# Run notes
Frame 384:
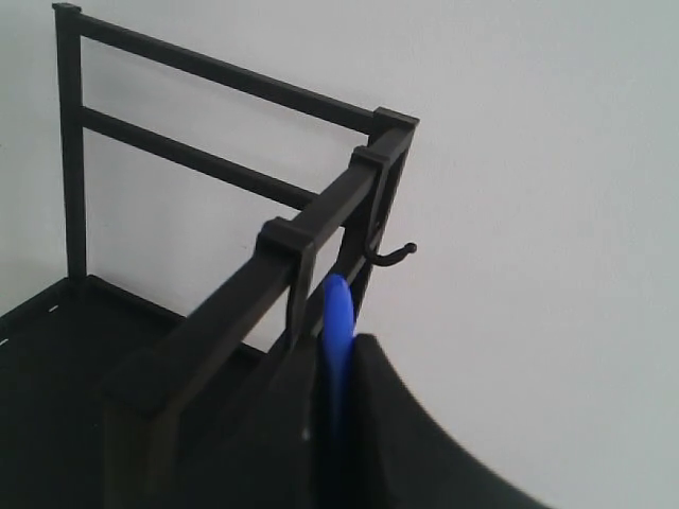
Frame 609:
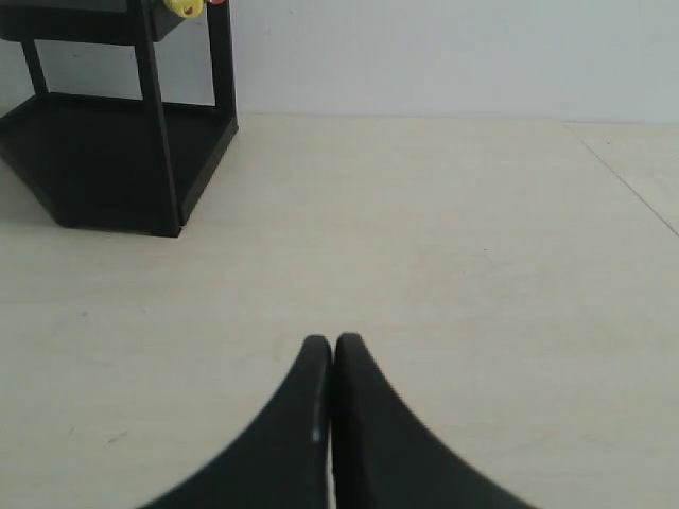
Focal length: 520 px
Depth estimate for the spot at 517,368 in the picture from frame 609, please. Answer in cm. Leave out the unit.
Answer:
35.4
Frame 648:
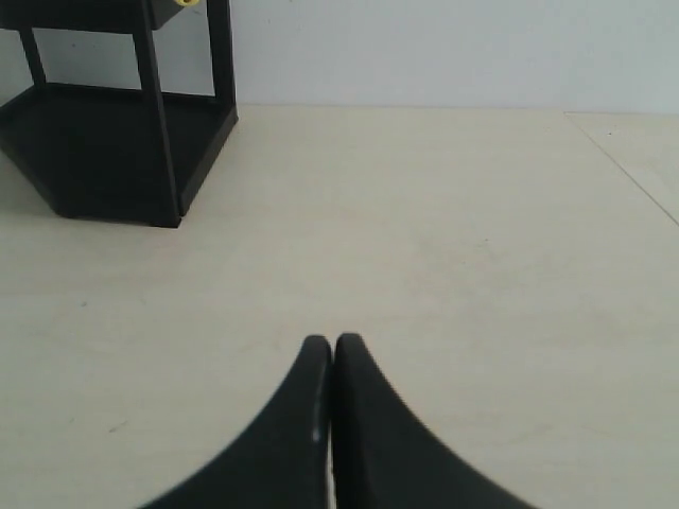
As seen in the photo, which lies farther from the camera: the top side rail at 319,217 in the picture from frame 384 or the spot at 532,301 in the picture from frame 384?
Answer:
spot at 532,301 in the picture from frame 384
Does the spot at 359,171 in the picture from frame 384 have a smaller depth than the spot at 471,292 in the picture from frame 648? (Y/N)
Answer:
Y.
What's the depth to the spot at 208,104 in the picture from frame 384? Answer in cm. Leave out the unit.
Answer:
34.9
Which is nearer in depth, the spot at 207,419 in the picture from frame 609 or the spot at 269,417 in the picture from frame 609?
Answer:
spot at 269,417 in the picture from frame 609
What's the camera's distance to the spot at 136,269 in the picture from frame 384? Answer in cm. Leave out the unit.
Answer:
42.9
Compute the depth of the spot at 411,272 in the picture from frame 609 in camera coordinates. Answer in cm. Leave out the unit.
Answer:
43.4
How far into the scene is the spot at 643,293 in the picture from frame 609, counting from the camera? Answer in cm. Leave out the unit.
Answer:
42.7
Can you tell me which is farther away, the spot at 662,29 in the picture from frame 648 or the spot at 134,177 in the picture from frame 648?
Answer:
spot at 662,29 in the picture from frame 648
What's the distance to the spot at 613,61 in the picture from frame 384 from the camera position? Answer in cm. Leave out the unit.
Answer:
28.4
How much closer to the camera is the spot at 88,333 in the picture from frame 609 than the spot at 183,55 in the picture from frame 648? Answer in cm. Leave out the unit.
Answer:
28.3
